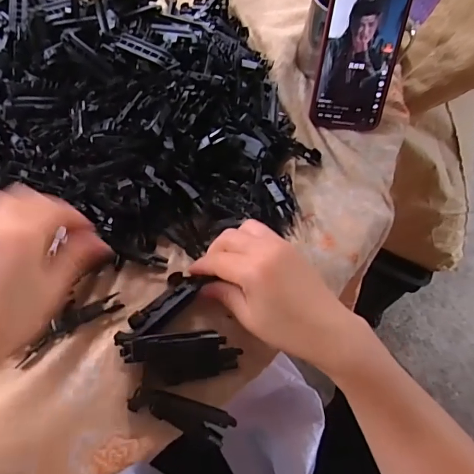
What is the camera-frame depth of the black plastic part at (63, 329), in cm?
32.4
